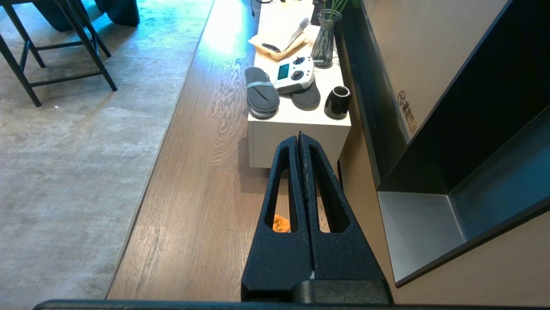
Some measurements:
Which one is closer up, point <296, 60> or point <200, 89>?
A. point <200, 89> B. point <296, 60>
B.
please estimate depth for point <370, 23>
A. 255 cm B. 161 cm C. 102 cm D. 404 cm
C.
What distance is point <263, 155> from the camera at?
A. 403 cm B. 176 cm C. 267 cm D. 117 cm
D.
what's the gap in depth from point <529, 79> to point <44, 63>
A. 65 cm B. 115 cm C. 203 cm
B.
Could you estimate how far point <105, 27> is from the camera?
A. 138 cm B. 93 cm C. 304 cm D. 205 cm
D.
From point <296, 60>, how far is point <200, 89>?
A. 80 cm B. 124 cm C. 51 cm D. 33 cm
A.
How far off is point <529, 79> from point <370, 23>?
A. 58 cm B. 109 cm
A.
